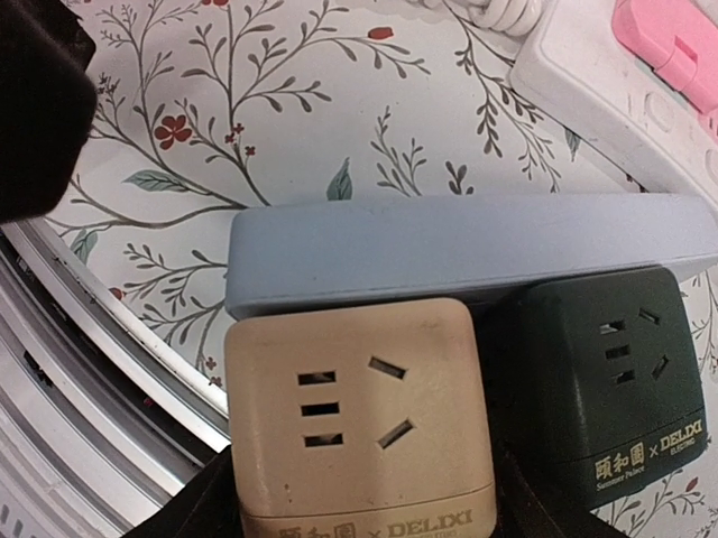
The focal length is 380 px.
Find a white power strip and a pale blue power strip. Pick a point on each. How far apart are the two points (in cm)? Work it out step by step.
White power strip: pixel (574, 70), depth ≈ 11.4 cm
Pale blue power strip: pixel (328, 254), depth ≈ 8.8 cm
Offset in the image plane ≈ 11.2 cm
Depth offset = 11.4 - 8.8 = 2.6 cm
Total distance = sqrt(offset in the image plane^2 + depth offset^2) = sqrt(11.2^2 + 2.6^2) = 11.5 cm
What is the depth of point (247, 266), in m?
0.087
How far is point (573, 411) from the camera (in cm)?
7.2
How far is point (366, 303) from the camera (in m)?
0.086
